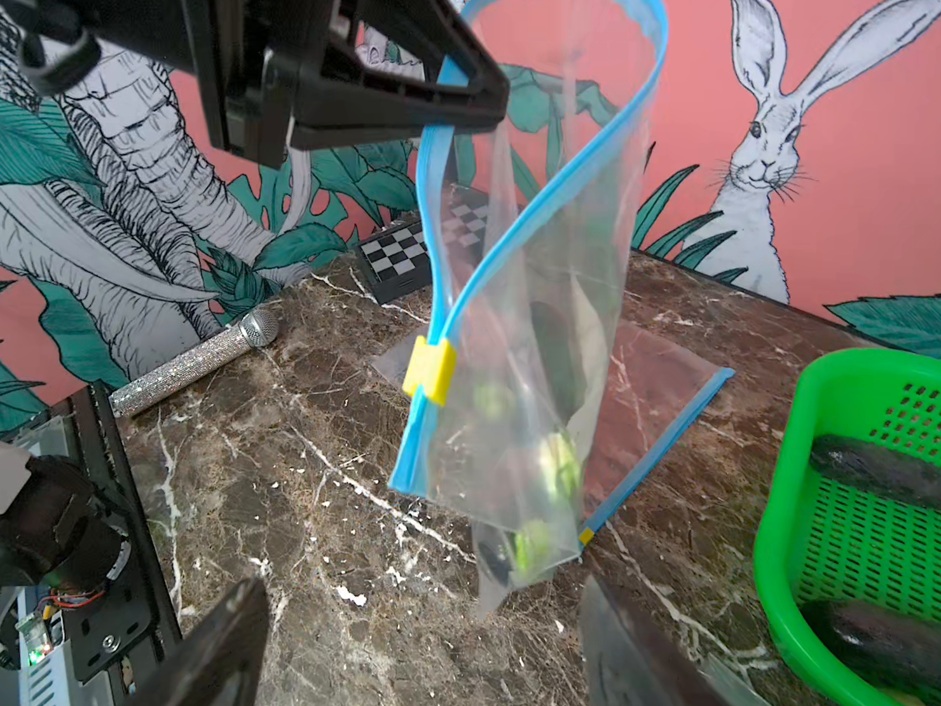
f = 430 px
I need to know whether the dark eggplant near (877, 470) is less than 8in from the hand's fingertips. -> no
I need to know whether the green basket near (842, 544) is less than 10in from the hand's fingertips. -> no
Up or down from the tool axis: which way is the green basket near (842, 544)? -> down
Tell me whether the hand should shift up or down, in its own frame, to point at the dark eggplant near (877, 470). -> down
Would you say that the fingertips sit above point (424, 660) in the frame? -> yes
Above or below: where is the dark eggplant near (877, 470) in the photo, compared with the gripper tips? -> above
